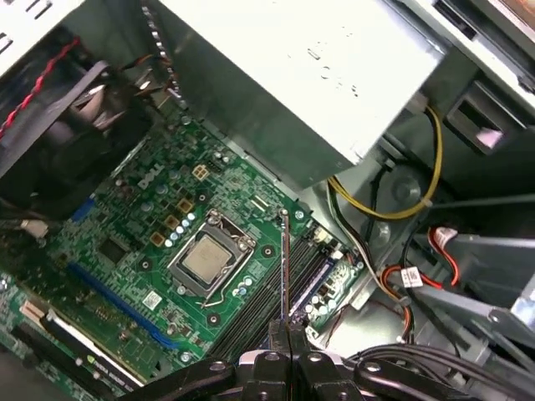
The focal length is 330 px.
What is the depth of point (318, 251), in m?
0.29
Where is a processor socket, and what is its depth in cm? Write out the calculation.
Pixel: (216, 252)
Edges: (187, 289), (236, 226)
Size in pixels = sqrt((236 - 187)^2 + (289 - 226)^2) = 80 px
Physical size ≈ 6.8 cm
Distance = focal length * physical size / size in pixels = 330 * 6.8 / 80 = 28.1 cm
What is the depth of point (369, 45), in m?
0.16
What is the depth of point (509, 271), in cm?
22.8
